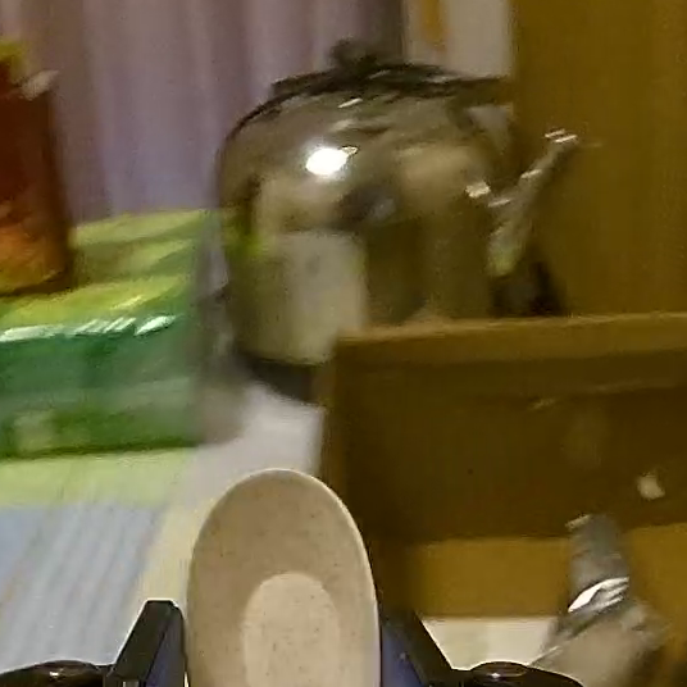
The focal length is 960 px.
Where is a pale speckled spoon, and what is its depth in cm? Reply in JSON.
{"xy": [283, 620], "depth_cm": 14.3}
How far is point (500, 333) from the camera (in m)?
0.46
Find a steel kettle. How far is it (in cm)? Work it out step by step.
Position in the image: (369, 198)
Edge pixels: (218, 180), (525, 254)
Apparent size = √((525 - 218)² + (254 - 180)²) = 316 px
Physical size ≈ 22.8 cm
Distance = focal length × physical size / apparent size = 960 × 22.8 / 316 = 69.3 cm
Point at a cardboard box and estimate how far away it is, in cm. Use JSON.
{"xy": [469, 441], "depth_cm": 48.7}
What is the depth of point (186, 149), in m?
1.59
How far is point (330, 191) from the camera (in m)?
0.64
